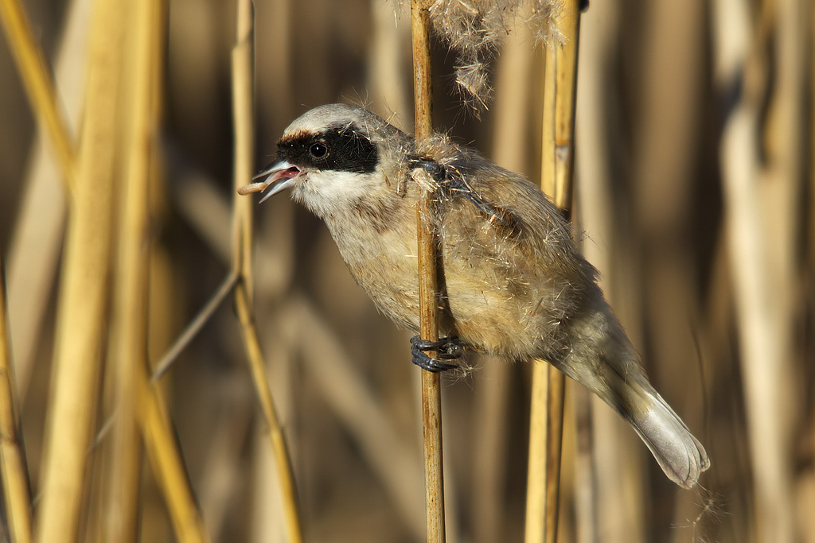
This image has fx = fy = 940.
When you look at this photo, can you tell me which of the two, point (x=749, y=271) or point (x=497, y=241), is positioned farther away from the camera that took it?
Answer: point (x=749, y=271)
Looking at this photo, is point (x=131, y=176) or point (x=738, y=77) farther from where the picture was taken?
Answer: point (x=738, y=77)
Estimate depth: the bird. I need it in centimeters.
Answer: about 17.7cm
